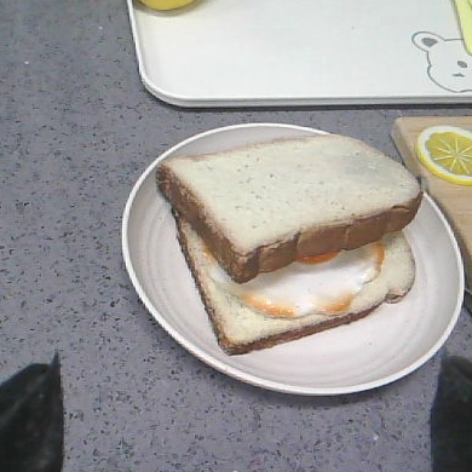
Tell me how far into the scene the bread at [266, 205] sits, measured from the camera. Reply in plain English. From the viewpoint of this photo, the bread at [266, 205] is 32.6 cm away.
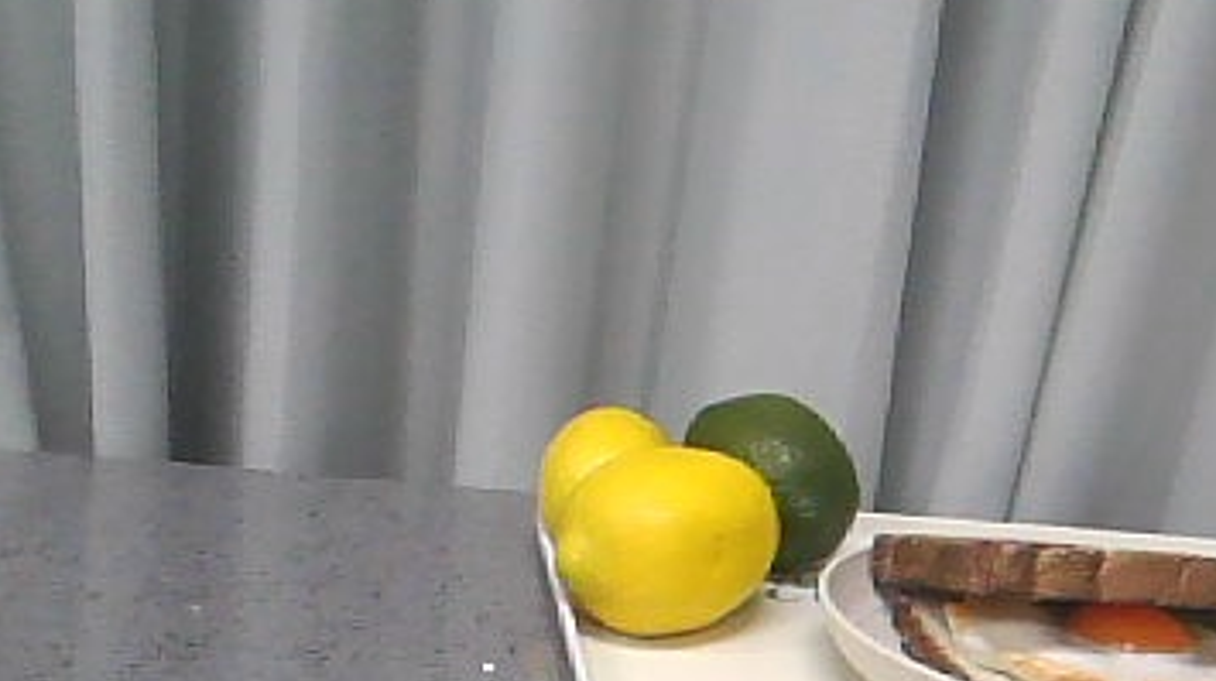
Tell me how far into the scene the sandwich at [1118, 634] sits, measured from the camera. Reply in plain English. From the viewpoint of this photo, the sandwich at [1118, 634] is 55.1 cm away.
